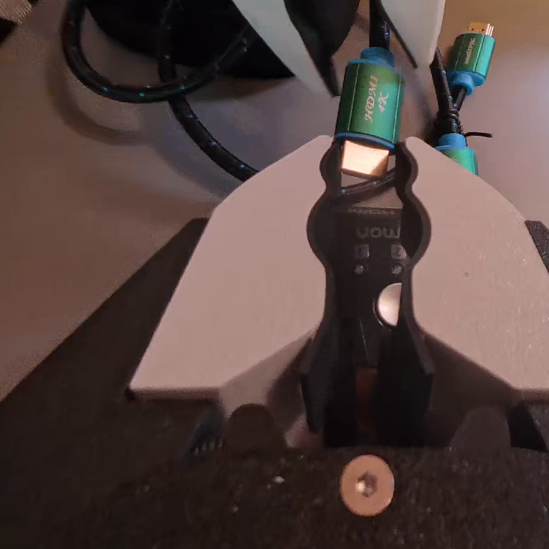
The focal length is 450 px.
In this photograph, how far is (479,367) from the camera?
0.217 feet

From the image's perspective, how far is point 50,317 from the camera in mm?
180

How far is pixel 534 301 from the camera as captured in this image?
0.073 meters

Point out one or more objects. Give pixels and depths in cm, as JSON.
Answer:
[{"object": "green HDMI plug", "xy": [368, 107], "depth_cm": 12.2}, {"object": "black switch", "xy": [376, 263], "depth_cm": 15.6}]

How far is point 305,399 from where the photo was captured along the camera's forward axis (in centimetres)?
8.0

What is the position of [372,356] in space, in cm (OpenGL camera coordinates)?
(3.3, -2.5, -14.9)

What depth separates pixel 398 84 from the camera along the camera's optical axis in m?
0.125

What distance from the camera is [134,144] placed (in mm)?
195

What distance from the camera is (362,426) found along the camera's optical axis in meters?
0.152

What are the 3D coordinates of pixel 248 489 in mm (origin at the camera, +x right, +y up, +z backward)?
(-2, -22, -58)

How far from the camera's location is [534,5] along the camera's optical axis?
0.665ft
